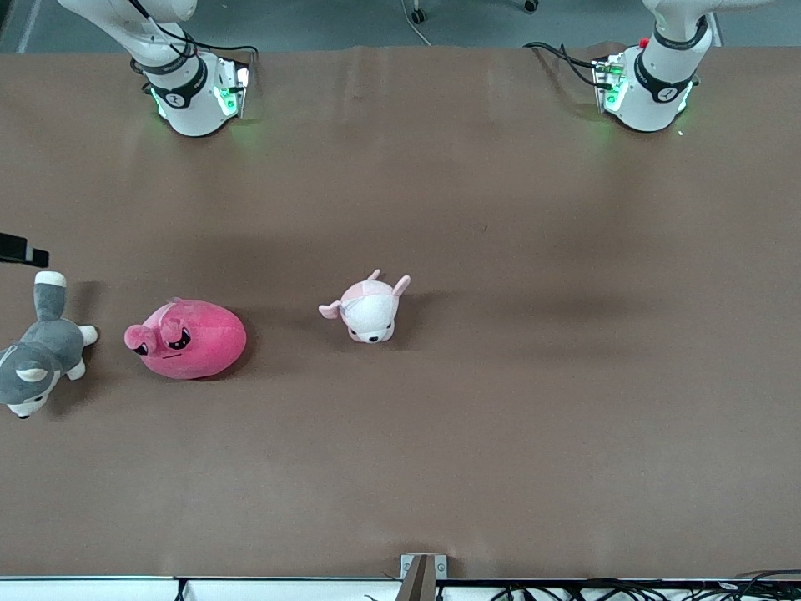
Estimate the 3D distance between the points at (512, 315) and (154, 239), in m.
0.788
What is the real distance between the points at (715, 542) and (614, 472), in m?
0.199
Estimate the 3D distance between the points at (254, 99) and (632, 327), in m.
1.016
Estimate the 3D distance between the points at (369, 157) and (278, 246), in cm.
29.2
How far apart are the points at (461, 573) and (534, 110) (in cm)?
100.9
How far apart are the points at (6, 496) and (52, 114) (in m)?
0.869
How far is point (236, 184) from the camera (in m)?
1.243
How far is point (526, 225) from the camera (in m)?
1.195
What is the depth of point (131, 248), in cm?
119.0
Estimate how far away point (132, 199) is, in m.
1.232
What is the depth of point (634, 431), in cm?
103.9
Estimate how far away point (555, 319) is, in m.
1.118
